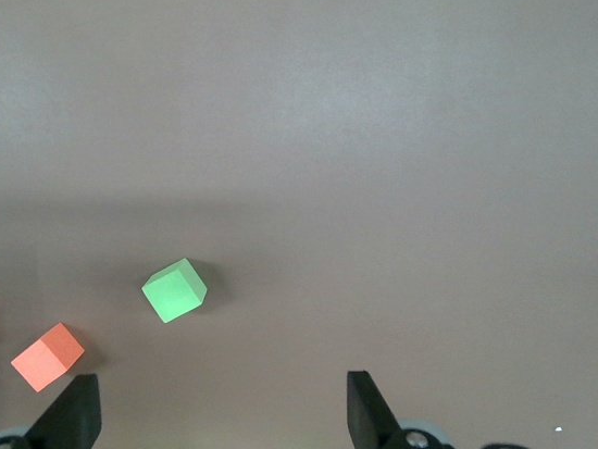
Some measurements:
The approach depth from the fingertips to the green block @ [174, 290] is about 39.8 centimeters.
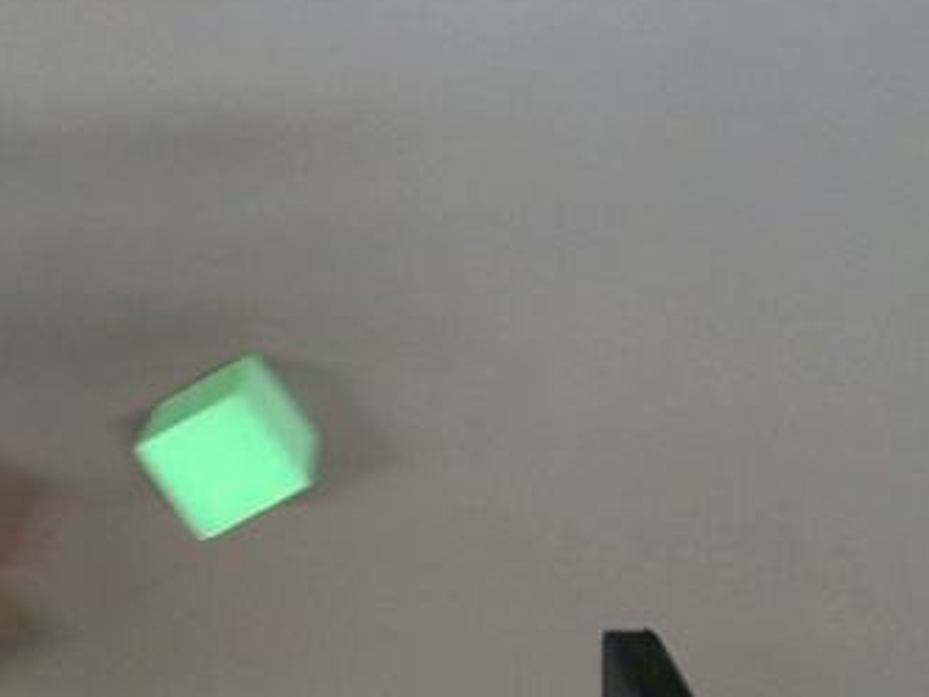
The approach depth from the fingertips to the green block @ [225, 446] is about 35.3 centimeters.
